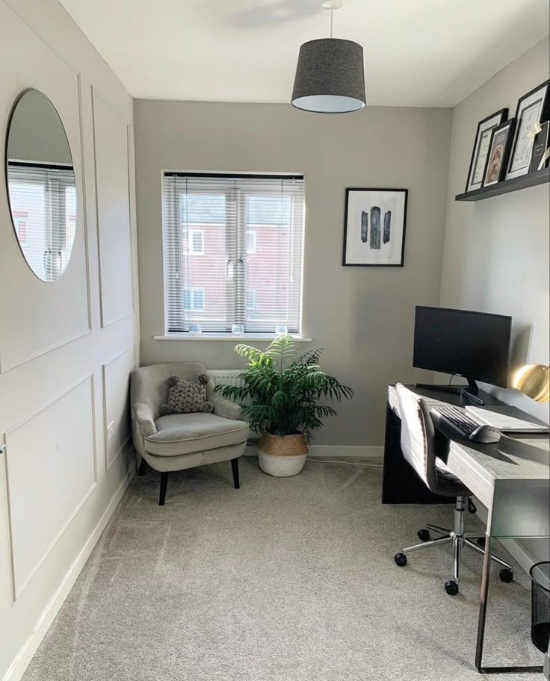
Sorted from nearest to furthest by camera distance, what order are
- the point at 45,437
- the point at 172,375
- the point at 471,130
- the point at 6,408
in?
the point at 6,408 < the point at 45,437 < the point at 471,130 < the point at 172,375

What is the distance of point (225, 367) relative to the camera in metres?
3.47

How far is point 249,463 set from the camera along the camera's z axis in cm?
343

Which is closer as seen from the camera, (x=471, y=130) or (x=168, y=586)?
(x=168, y=586)

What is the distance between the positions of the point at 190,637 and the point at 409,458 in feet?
4.02

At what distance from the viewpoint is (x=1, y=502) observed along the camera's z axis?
156 centimetres

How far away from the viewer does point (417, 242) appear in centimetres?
335

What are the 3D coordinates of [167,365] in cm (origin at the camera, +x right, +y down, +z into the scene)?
(-71, 16, 331)

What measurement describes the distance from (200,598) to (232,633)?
240 mm

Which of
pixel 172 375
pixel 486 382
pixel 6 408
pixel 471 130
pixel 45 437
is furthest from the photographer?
pixel 172 375

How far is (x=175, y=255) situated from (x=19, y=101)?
1.76 meters

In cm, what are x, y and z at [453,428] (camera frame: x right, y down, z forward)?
(72, 35, 202)

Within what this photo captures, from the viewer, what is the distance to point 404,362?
3469 millimetres

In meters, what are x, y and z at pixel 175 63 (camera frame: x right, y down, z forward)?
(-0.51, -1.42, 2.58)

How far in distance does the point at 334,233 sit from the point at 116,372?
5.40 feet

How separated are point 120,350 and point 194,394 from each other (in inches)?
21.5

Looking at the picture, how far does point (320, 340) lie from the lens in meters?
3.45

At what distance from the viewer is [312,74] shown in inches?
75.1

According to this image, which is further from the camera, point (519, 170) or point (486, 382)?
point (486, 382)

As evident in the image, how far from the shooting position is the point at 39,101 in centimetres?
180

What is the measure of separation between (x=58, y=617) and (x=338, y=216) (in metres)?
2.65

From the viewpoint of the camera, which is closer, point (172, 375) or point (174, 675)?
point (174, 675)

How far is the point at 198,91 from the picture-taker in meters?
2.99
